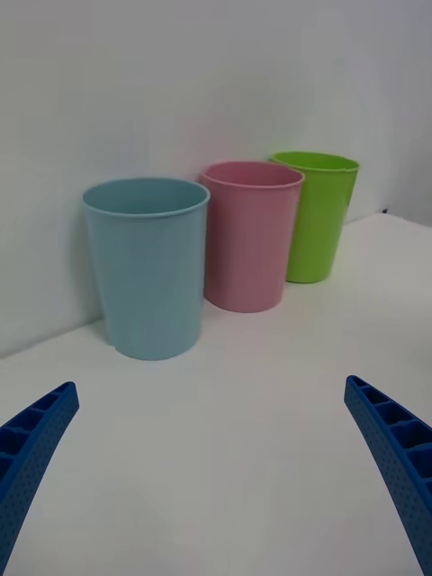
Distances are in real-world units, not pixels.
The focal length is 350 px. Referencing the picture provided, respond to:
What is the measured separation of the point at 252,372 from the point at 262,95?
0.46 meters

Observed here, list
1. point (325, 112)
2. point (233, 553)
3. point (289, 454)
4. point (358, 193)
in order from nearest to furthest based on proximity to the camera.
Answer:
point (233, 553), point (289, 454), point (325, 112), point (358, 193)

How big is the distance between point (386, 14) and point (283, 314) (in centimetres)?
63.4

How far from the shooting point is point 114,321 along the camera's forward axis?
19.42 inches

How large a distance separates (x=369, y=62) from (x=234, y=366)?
27.13 inches

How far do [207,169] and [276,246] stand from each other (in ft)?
0.57

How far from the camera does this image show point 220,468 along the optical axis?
36.5 cm

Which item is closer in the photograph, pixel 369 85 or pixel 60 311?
pixel 60 311

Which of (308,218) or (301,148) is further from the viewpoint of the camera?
(301,148)

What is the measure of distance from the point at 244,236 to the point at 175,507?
36.4cm

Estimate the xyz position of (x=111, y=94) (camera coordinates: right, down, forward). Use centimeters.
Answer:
(-13.5, -25.6, 45.8)

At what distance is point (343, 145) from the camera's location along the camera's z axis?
797mm

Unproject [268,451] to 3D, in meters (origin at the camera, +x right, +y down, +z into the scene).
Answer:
(0.058, 0.175, 0.381)

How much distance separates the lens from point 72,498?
1.106 feet

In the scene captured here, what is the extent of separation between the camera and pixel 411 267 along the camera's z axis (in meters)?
0.76

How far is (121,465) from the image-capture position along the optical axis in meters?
0.37

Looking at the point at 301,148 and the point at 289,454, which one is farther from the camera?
the point at 301,148

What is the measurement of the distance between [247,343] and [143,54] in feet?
1.40

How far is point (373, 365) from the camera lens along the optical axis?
0.50 m

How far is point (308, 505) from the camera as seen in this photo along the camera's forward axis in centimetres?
33.2

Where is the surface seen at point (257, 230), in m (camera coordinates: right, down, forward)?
(0.065, -0.089, 0.533)

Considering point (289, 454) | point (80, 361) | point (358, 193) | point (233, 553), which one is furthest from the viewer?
point (358, 193)

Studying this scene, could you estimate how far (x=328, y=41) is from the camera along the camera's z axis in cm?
63.8
